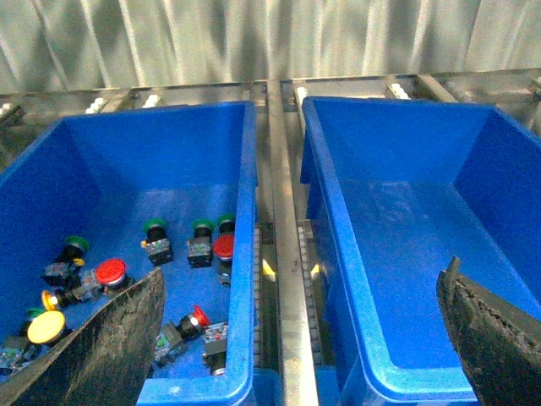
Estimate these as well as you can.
Between the deep blue plastic box at (419, 183) and the red button at (112, 270), the one that comes first in depth is the red button.
The red button at (112, 270) is roughly 0.041 metres across.
